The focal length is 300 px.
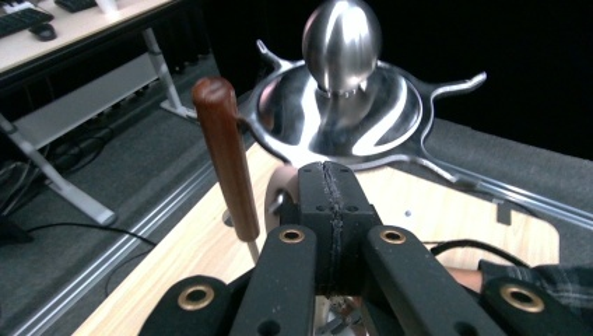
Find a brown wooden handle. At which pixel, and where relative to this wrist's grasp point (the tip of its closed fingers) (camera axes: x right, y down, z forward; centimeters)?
[228,161], offset (-4.3, -1.1, 3.8)

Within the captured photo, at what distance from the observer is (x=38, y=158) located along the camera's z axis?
1.349 m

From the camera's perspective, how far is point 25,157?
1.580m

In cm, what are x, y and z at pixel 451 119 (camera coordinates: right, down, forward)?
(73.0, -22.9, 143.0)

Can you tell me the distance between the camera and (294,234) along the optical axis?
7.2 cm

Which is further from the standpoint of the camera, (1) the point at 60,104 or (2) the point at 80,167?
(2) the point at 80,167

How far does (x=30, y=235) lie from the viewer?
4.047ft

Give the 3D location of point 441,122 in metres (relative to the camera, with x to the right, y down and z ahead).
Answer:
(0.800, -0.253, 1.674)

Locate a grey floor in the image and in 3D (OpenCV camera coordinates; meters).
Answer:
(84,161), at (-1.165, -0.036, 1.655)

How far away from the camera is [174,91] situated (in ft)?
5.914

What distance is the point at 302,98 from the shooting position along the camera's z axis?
0.134m

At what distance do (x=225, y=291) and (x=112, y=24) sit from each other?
1.226 meters

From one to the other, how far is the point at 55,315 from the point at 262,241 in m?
1.089

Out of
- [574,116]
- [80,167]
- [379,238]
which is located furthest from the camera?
[80,167]

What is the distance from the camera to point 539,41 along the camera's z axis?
102.9 cm

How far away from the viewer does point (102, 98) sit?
1.547 metres

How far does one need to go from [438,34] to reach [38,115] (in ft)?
5.683

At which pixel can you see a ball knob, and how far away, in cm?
(341, 42), 10.9 cm

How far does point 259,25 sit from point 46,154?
4.472 ft

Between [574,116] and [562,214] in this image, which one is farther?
[562,214]
